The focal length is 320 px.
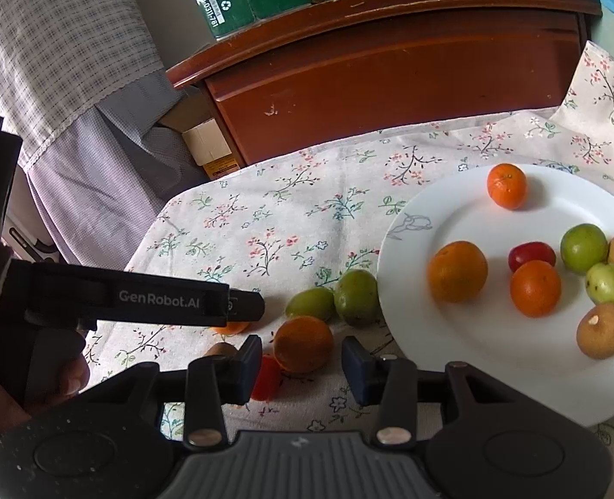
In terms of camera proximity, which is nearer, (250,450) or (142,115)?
(250,450)

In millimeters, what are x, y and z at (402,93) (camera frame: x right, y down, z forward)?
(100, -164, 298)

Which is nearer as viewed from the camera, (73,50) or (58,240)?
(73,50)

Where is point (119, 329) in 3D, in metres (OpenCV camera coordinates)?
(-0.178, 0.074, 0.262)

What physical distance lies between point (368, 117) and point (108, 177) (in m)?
0.437

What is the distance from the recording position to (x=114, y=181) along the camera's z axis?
480mm

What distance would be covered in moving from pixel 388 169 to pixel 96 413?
0.291 meters

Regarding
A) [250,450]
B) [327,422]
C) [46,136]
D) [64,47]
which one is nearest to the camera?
[250,450]

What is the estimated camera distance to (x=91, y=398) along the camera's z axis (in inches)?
2.32

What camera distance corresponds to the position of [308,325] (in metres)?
0.166

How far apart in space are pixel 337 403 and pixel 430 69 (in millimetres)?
308

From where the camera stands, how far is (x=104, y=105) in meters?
0.426

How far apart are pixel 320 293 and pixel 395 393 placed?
0.396 ft

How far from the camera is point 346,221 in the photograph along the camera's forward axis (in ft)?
0.861

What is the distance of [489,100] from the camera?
27.8 centimetres

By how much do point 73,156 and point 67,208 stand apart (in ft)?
0.358

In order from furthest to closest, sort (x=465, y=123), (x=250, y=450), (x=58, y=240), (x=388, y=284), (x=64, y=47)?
(x=58, y=240) → (x=64, y=47) → (x=465, y=123) → (x=388, y=284) → (x=250, y=450)

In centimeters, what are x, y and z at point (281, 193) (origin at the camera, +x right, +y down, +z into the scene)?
(-2.6, -5.9, 33.0)

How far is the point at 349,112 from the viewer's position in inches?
12.77

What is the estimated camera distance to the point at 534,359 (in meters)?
0.123

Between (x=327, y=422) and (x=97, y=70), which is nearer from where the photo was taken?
(x=327, y=422)

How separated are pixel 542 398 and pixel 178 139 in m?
0.593

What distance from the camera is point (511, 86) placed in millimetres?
258
